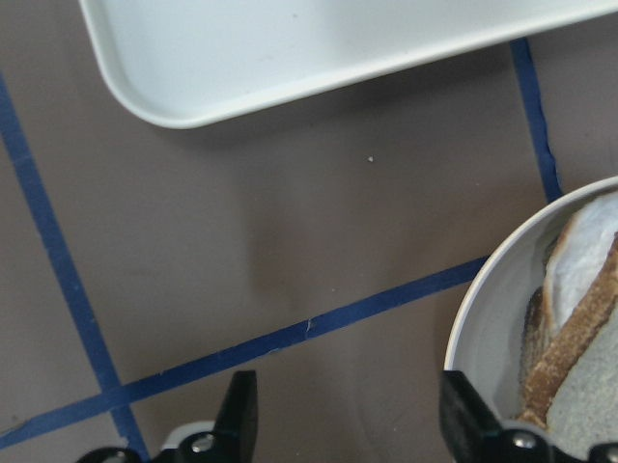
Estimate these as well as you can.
Q: Tell me the distance from the viewpoint to the spot at pixel (589, 440).
A: Approx. 20.6 centimeters
Q: Tell me the distance from the viewpoint to the spot at pixel (415, 116).
A: Approx. 21.8 centimeters
Q: Tell me the distance from the viewpoint to the spot at pixel (498, 370).
A: Approx. 23.1 centimeters
Q: Tell me the distance from the viewpoint to the spot at pixel (328, 247).
A: Approx. 22.1 centimeters
Q: Tell me the distance from the viewpoint to the spot at pixel (426, 250).
A: Approx. 22.6 centimeters
Q: Tell me the distance from the viewpoint to the spot at pixel (315, 271).
A: Approx. 22.2 centimeters
